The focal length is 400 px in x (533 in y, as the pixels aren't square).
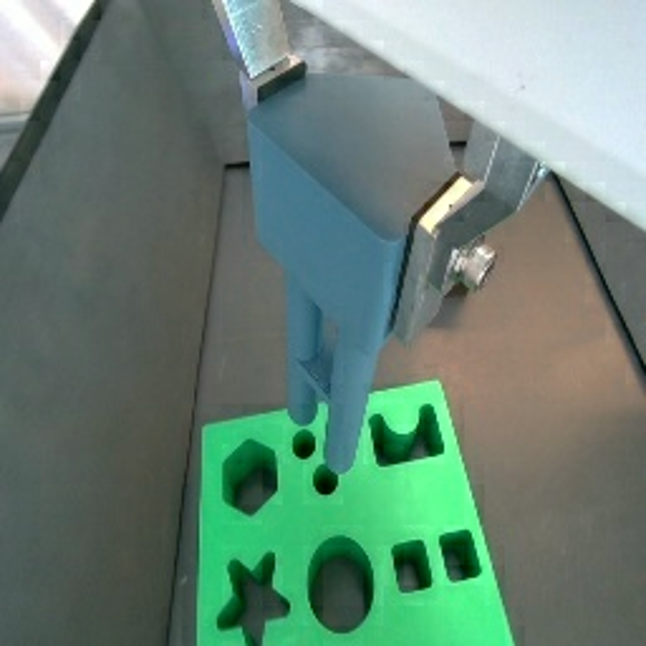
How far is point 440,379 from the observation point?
43.9 centimetres

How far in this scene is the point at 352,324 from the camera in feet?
0.473

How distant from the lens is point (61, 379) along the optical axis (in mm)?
339

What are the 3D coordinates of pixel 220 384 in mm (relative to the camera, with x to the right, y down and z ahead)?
(-108, 51, 452)

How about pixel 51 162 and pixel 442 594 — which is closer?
pixel 442 594

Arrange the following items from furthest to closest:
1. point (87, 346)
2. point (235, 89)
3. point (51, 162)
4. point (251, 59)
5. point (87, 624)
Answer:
point (235, 89)
point (51, 162)
point (87, 346)
point (87, 624)
point (251, 59)

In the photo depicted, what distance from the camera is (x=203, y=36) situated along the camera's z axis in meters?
0.602

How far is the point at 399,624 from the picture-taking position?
29.2 cm

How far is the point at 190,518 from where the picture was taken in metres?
0.383

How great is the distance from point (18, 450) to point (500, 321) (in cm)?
48.6

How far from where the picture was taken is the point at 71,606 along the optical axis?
0.960 feet

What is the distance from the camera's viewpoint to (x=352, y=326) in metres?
0.145

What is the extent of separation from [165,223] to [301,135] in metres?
0.405

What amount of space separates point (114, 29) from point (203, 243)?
0.839ft

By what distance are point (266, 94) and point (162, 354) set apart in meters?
0.332

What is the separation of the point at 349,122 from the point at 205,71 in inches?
22.03

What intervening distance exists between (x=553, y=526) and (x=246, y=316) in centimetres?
36.6

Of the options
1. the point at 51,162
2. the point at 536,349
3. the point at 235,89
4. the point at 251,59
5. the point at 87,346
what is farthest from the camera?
the point at 235,89

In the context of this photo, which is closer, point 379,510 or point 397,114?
point 397,114

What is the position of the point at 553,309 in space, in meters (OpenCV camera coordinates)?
(0.288, -0.015, 0.473)

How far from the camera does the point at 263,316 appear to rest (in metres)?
0.493

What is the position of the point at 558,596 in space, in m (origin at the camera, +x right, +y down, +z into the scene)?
(0.210, 0.176, 0.338)

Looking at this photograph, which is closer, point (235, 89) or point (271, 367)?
point (271, 367)
